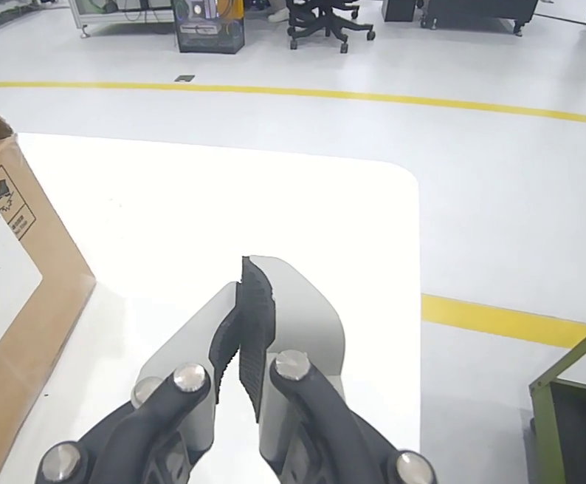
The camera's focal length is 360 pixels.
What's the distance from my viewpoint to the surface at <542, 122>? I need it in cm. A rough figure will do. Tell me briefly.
Around 197 cm.
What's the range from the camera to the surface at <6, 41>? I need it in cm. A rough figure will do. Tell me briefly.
It's about 323 cm away.
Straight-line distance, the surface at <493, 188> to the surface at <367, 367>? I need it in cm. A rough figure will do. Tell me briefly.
148 cm
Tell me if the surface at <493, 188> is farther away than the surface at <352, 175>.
Yes.
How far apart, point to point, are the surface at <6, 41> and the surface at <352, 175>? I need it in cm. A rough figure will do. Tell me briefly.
Straight line: 441 cm.
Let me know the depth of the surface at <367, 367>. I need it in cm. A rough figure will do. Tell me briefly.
Estimated at 28 cm.
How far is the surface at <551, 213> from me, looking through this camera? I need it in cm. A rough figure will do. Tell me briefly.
Roughly 143 cm.
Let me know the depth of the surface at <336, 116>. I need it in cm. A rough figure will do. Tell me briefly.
Around 198 cm.
